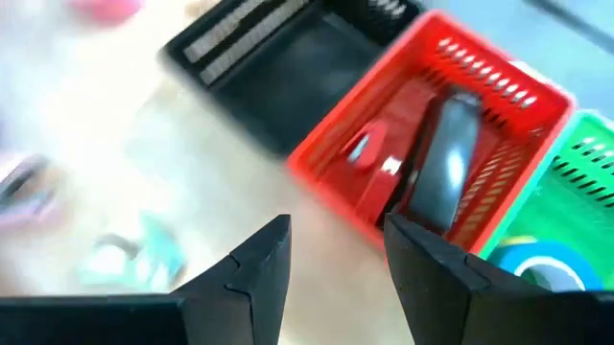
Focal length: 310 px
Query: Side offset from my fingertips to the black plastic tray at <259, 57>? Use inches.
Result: The horizontal offset in the image from the tool tip to the black plastic tray at <259, 57> is 2.2 in left.
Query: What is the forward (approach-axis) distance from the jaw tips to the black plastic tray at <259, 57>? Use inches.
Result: Projected onto the approach axis, the distance from the fingertips to the black plastic tray at <259, 57> comes to 7.2 in.
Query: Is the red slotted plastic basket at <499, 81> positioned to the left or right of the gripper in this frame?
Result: With respect to the fingers, the red slotted plastic basket at <499, 81> is located on the right.
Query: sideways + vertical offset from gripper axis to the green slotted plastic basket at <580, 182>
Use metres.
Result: The in-plane displacement from the gripper axis to the green slotted plastic basket at <580, 182> amounts to 0.184 m right and 0.030 m down.
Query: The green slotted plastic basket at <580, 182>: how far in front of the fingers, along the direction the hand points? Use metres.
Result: Ignoring sideways offset, the green slotted plastic basket at <580, 182> is ahead of the fingertips along the gripper's axis by 0.112 m.
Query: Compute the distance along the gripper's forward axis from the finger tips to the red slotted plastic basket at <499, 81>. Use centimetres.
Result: The forward distance from the fingertips along the gripper's axis to the red slotted plastic basket at <499, 81> is 12.5 cm.
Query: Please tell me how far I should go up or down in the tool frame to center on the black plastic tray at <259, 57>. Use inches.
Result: The gripper's vertical error to the black plastic tray at <259, 57>, expressed in its own frame, is 2.1 in up.
